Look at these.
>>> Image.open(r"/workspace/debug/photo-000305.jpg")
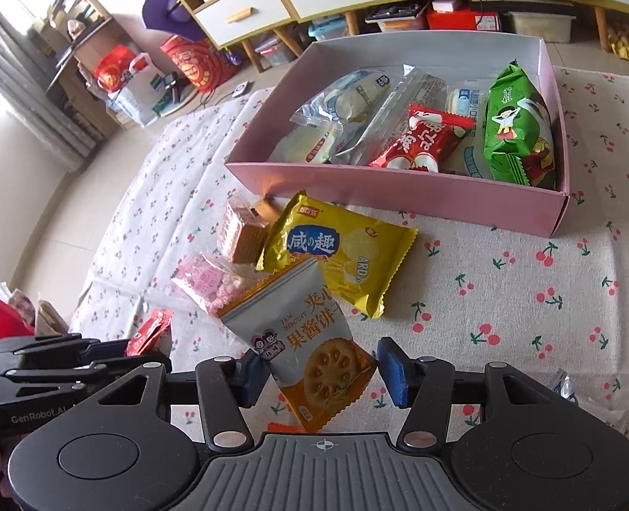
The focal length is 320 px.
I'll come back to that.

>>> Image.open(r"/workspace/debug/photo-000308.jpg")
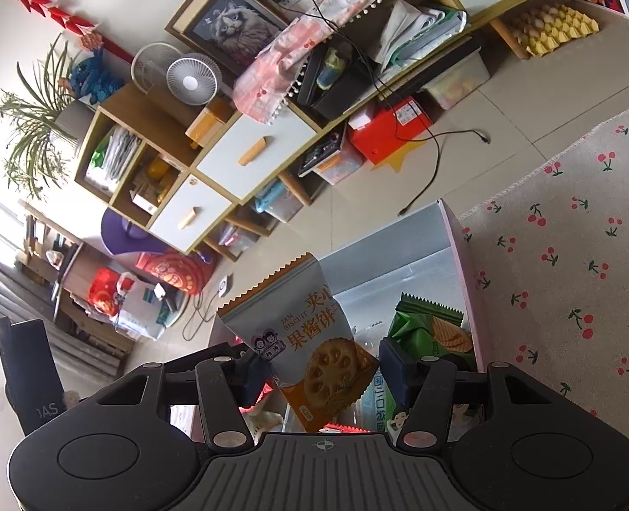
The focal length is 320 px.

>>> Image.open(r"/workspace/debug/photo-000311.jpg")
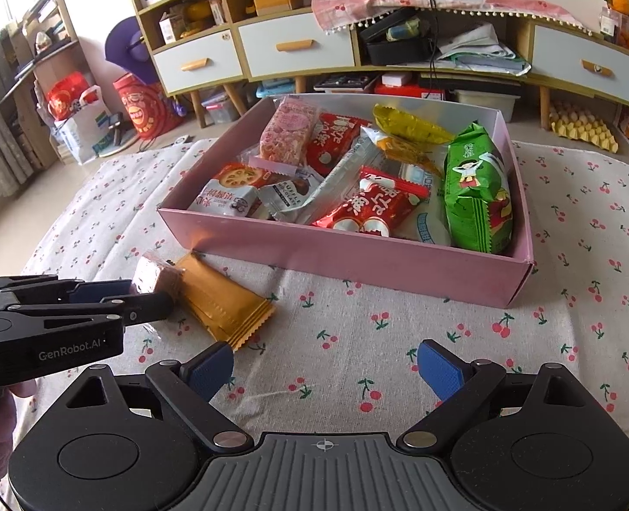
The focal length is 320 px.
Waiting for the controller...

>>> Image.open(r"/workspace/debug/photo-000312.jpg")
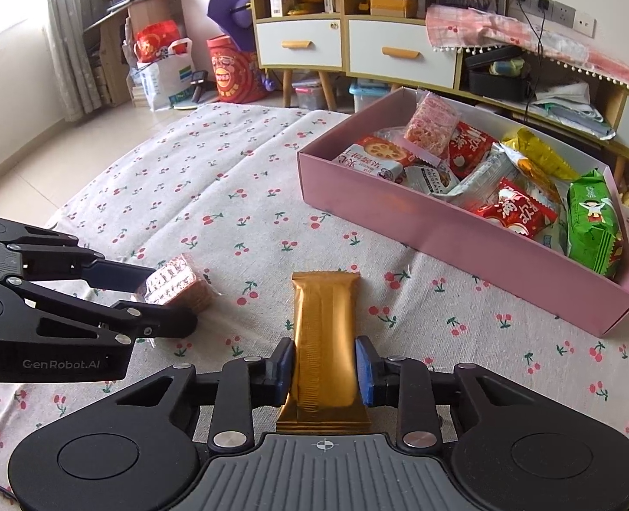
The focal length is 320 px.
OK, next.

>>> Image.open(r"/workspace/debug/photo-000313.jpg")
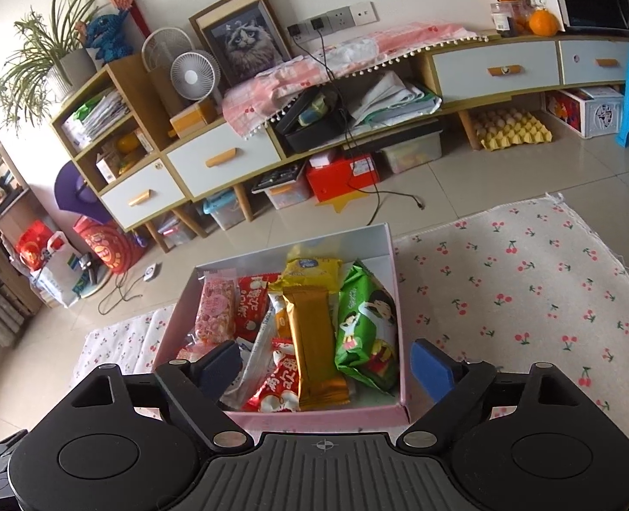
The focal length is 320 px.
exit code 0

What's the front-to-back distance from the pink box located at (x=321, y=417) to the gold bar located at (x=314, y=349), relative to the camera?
The additional distance from the camera to the gold bar located at (x=314, y=349), beyond the pink box located at (x=321, y=417), is 3.6 centimeters.
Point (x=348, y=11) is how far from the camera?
From where the picture was taken, point (x=348, y=11) is about 90.5 centimeters away.
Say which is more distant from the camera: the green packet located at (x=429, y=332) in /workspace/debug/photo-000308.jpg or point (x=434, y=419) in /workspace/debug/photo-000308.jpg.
Of the green packet located at (x=429, y=332) in /workspace/debug/photo-000308.jpg and point (x=434, y=419) in /workspace/debug/photo-000308.jpg, the more distant from the viewpoint is the green packet located at (x=429, y=332) in /workspace/debug/photo-000308.jpg.
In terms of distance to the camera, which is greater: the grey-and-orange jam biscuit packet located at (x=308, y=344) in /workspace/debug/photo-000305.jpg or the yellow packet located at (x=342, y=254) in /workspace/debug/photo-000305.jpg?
When the grey-and-orange jam biscuit packet located at (x=308, y=344) in /workspace/debug/photo-000305.jpg and the yellow packet located at (x=342, y=254) in /workspace/debug/photo-000305.jpg are compared by camera distance, the farther is the yellow packet.
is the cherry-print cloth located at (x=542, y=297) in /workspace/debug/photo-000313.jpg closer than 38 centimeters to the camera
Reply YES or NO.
YES
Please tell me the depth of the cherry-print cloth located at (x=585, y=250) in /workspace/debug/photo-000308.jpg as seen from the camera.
In camera coordinates, the cherry-print cloth located at (x=585, y=250) in /workspace/debug/photo-000308.jpg has a depth of 13.8 centimeters.
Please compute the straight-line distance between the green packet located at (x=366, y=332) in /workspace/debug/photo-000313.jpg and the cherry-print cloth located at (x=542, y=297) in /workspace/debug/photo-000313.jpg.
A string stretched from the green packet located at (x=366, y=332) in /workspace/debug/photo-000313.jpg to the cherry-print cloth located at (x=542, y=297) in /workspace/debug/photo-000313.jpg would measure 16.8 centimeters.
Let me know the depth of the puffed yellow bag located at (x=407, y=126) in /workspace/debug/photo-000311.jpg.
The depth of the puffed yellow bag located at (x=407, y=126) in /workspace/debug/photo-000311.jpg is 23.1 centimeters.
